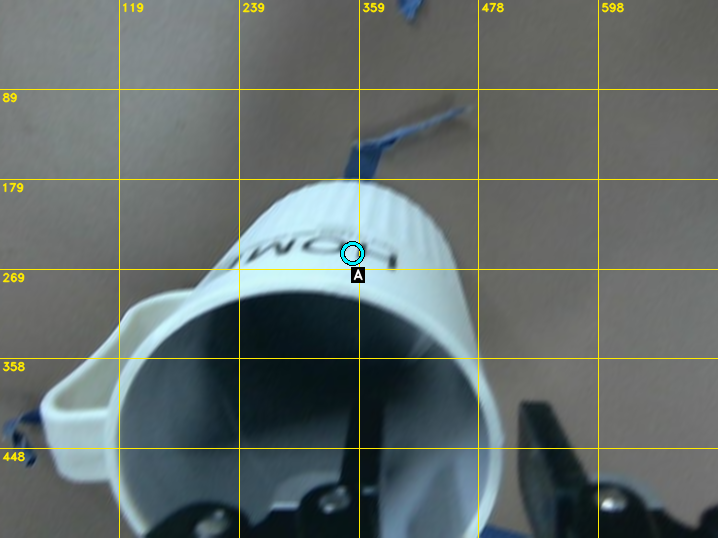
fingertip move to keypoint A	0.9 inches left / 1.9 inches up / 0.2 inches back
